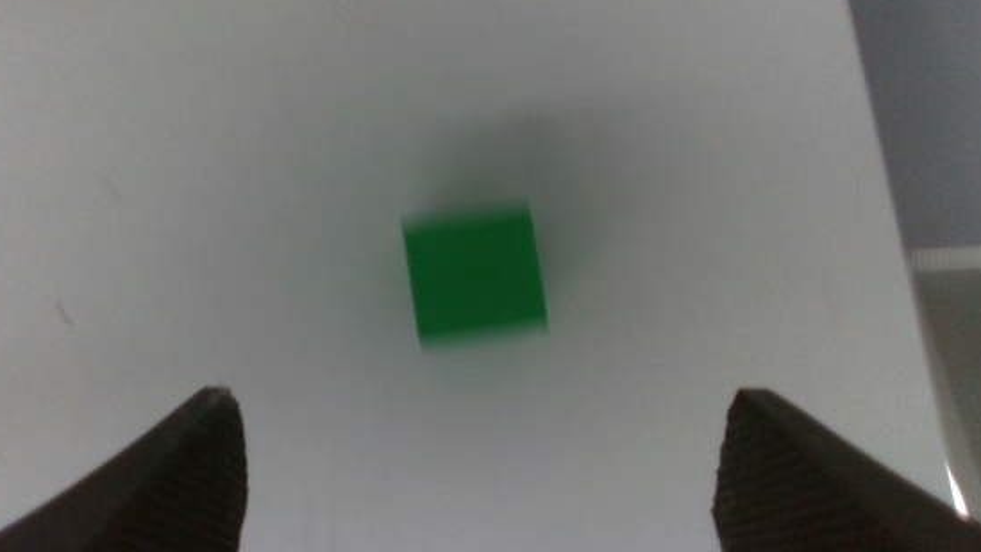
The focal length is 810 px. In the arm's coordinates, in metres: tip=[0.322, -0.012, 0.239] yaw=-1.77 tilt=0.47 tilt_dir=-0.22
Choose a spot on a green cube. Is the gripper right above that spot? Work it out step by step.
Green cube: at (474, 276)
Where the gripper would land: (445, 373)
Error right in the image: about 0.010 m
Error up in the image: about 0.038 m
Image right, in the arm's axes = (cos(yaw), sin(yaw)) = (cos(-1.77), sin(-1.77)) = (-0.198, -0.980)
Image up, in the arm's axes = (-sin(yaw), cos(yaw)) = (0.980, -0.198)
Move = error right * image right + error up * image up = 0.010 * (-0.198, -0.980) + 0.038 * (0.980, -0.198) = (0.035, -0.017) m
Target = tip + move = (0.322, -0.012) + (0.035, -0.017) = (0.357, -0.029) m
Length of the move = sqrt(0.035^2 + (-0.017)^2) = 0.039 m
Lined up (within 0.02 m)? 0.039 >= 0.02, so no
